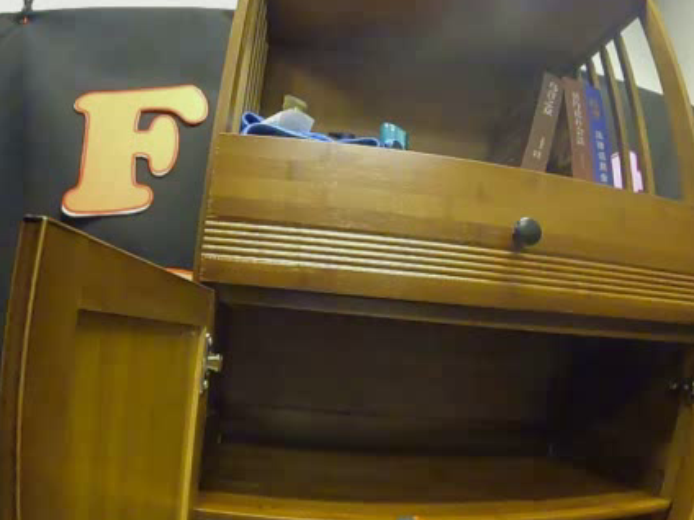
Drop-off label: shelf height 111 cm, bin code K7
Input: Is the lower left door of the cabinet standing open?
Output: Yes, the lower left door is swung open.
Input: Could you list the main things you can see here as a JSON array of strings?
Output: ["wooden cabinet", "open cabinet door", "drawer with a dark knob", "books", "letter F decoration", "blue strap-like item", "black backdrop"]
Input: How far off is the wooden shoe cabinet at column 464, row 237 from whoever took this picture?
Output: 46.3 centimetres.
Input: how far apart pixel column 490, row 182 and pixel column 25, row 388
Output: 43.2 centimetres.
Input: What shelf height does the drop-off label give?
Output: The label gives a shelf height of 111 cm.
Input: Quick check: how far is the wooden shoe cabinet at column 464, row 237 from pixel column 174, row 67?
Output: 85.7 centimetres.
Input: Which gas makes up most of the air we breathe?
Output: Nitrogen makes up most of the air, at about 78 percent.
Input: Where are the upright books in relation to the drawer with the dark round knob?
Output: The books are on the shelf above the drawer, towards the right side.
